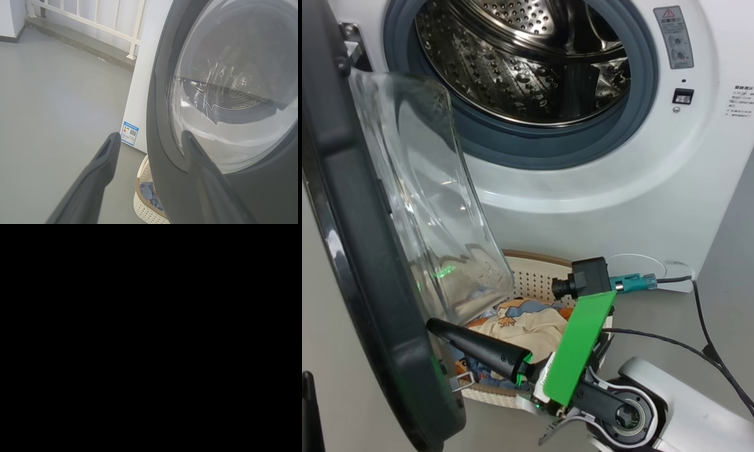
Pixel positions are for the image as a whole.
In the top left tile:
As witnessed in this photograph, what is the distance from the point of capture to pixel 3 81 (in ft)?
2.498

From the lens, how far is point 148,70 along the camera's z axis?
1.509ft

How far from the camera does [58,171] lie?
52.0cm

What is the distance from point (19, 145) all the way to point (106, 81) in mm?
607

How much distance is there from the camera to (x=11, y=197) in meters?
0.427

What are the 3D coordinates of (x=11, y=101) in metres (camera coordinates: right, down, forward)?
(-0.604, -0.046, 0.683)

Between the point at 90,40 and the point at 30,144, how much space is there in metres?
1.076

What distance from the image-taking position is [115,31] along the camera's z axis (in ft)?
4.113

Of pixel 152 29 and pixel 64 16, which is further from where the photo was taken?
pixel 64 16

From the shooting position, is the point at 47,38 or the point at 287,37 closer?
the point at 287,37

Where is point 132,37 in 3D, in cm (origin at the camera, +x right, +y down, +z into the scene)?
(-13.0, -59.2, 123.0)

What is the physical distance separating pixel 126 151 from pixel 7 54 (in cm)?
98.4

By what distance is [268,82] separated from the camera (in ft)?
1.338

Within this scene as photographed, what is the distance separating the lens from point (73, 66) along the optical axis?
42.13 inches

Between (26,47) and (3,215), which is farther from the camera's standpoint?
(26,47)

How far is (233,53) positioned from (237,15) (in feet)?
0.307

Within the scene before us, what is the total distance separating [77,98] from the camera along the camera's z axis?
2.707 ft
